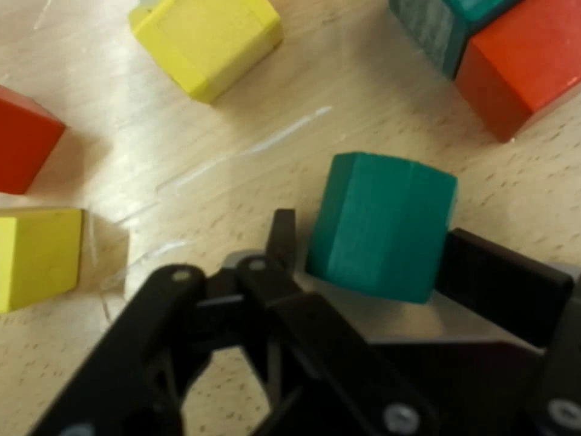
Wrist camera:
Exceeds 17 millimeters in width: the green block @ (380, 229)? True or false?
true
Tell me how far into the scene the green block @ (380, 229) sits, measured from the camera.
about 0.134 meters
